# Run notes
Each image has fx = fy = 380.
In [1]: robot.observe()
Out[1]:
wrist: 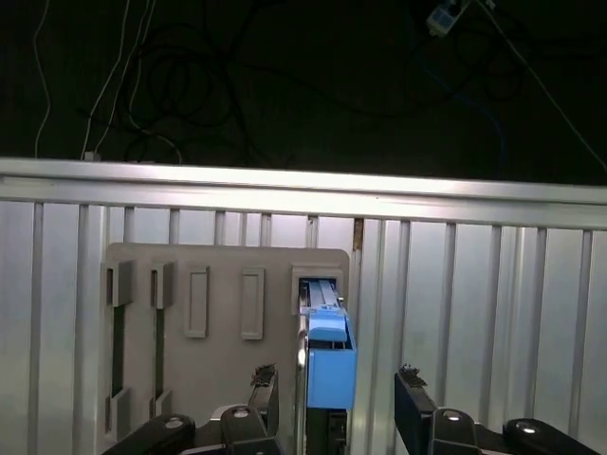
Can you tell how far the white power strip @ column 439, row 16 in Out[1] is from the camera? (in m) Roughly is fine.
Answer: 1.10
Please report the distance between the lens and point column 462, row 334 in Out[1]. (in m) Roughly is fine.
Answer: 0.32
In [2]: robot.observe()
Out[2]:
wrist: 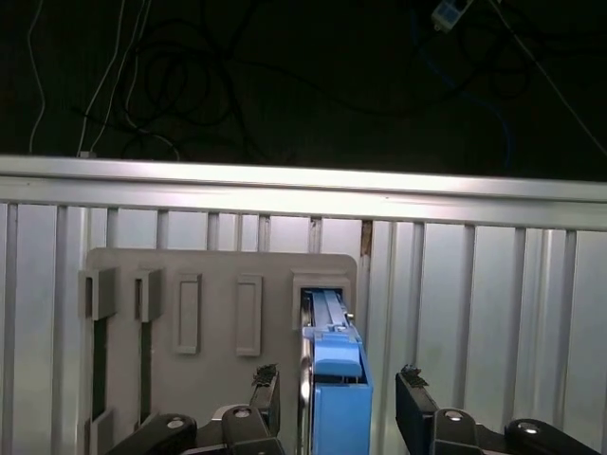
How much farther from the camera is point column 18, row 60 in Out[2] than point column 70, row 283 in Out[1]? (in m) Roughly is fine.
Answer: 0.80
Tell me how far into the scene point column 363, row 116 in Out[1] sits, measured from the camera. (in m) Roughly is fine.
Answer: 1.14
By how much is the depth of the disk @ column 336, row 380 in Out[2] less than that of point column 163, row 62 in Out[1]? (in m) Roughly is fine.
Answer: 1.00
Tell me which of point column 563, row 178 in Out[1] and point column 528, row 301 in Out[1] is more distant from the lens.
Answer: point column 563, row 178 in Out[1]
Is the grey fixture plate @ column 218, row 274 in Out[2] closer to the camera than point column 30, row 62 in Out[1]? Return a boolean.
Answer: True
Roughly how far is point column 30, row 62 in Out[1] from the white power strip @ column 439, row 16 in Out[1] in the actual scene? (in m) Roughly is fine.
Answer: 1.26
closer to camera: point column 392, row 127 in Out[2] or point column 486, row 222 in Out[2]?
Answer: point column 486, row 222 in Out[2]
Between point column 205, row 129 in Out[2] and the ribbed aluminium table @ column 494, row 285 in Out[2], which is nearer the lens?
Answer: ribbed aluminium table @ column 494, row 285 in Out[2]
